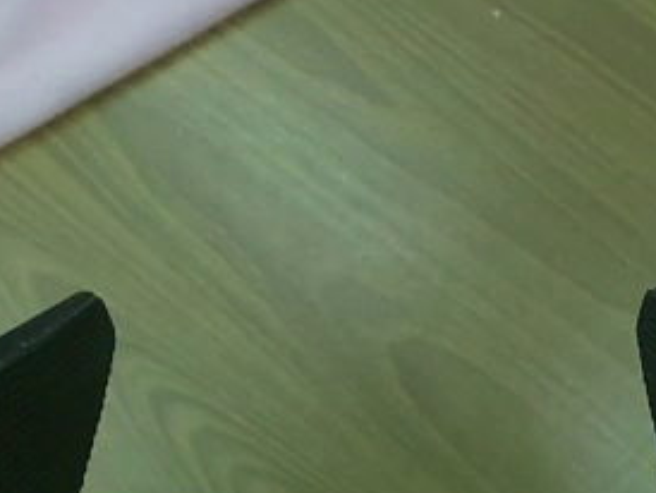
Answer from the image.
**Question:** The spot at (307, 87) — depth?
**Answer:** Depth: 35.9 cm.

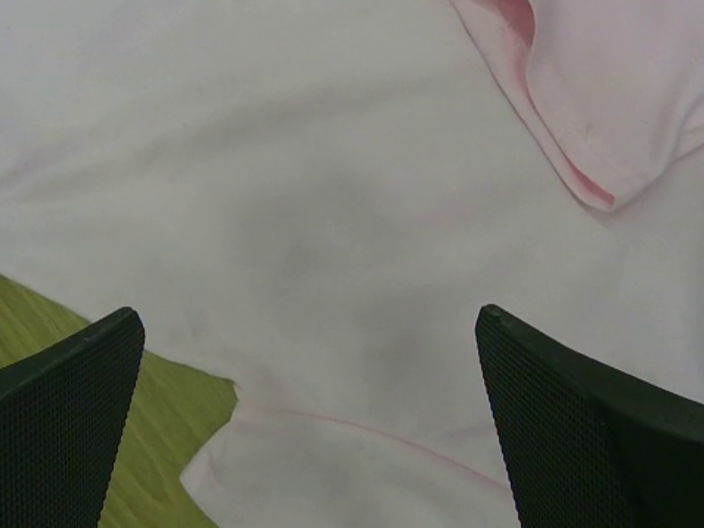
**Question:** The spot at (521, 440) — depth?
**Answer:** Depth: 11.9 cm.

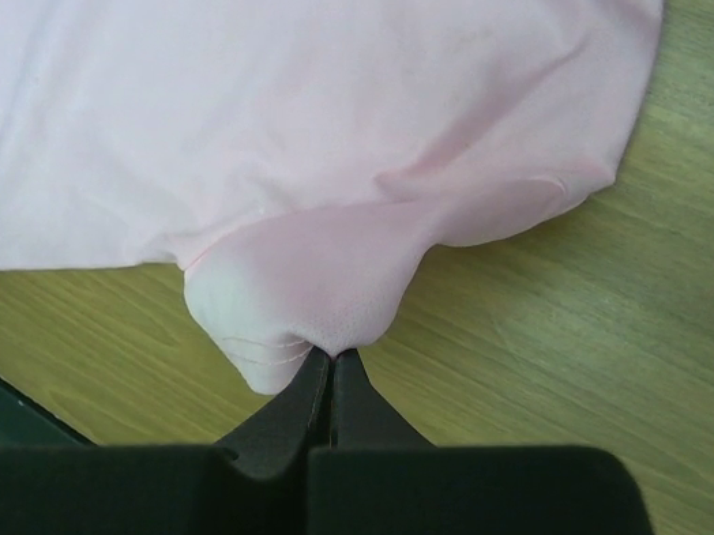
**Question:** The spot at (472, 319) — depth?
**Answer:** Depth: 23.3 cm.

